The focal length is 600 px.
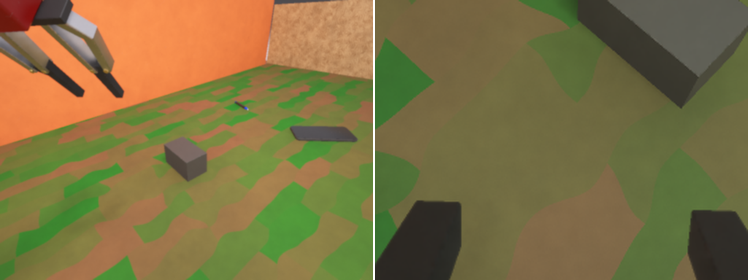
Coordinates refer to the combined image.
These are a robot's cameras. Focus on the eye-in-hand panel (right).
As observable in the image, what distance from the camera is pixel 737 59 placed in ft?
1.34

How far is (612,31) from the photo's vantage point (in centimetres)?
38.8

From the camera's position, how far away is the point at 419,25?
415 millimetres

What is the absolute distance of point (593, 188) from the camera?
1.253 ft

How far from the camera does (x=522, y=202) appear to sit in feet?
1.25

